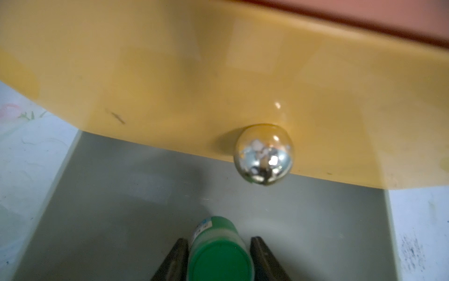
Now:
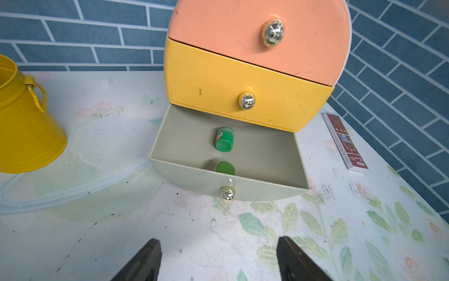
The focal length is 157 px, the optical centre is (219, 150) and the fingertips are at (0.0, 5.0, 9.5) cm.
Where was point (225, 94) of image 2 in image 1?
[195, 131]
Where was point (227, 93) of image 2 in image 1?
[201, 129]
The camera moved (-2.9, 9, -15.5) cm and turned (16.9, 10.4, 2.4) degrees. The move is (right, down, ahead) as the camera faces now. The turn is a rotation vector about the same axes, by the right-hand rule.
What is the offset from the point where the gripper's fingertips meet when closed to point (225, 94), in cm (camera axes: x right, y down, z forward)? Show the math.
Same point in image 1: (195, 131)
Lens distortion: small
With the camera's turn undone = (195, 131) rotated by (-16.9, -10.4, -2.4) degrees = (164, 180)
Disparity in y = 180 - 94 = 86 px
Pixels from centre = 180 - 150 = 30 px
Depth = (focal length * move down - pixels from centre * move ahead) / disparity = (157 * 9 - 30 * (-15.5)) / 86 = (1413 - (-465)) / 86 = 1878 / 86 = 21.8 cm
Right of the camera ≈ 0.8 cm
Down from the camera ≈ -7.2 cm
Offset = (right, down, depth) - fingertips = (0.8, -7.2, 21.8) - (0.0, 5.0, 9.5) = (0.8, -12.2, 12.3) cm
If I closed now, would that point be between the fingertips? no
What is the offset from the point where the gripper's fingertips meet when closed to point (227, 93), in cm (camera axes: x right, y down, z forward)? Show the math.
Same point in image 1: (201, 129)
Lens distortion: small
With the camera's turn undone = (201, 129) rotated by (-16.9, -10.4, -2.4) degrees = (171, 177)
Disparity in y = 177 - 93 = 84 px
Pixels from centre = 177 - 150 = 27 px
Depth = (focal length * move down - pixels from centre * move ahead) / disparity = (157 * 9 - 27 * (-15.5)) / 84 = (1413 - (-418.5)) / 84 = 1831.5 / 84 = 21.8 cm
Right of the camera ≈ 1.1 cm
Down from the camera ≈ -7.3 cm
Offset = (right, down, depth) - fingertips = (1.1, -7.3, 21.8) - (0.0, 5.0, 9.5) = (1.1, -12.3, 12.3) cm
If I closed now, would that point be between the fingertips? no
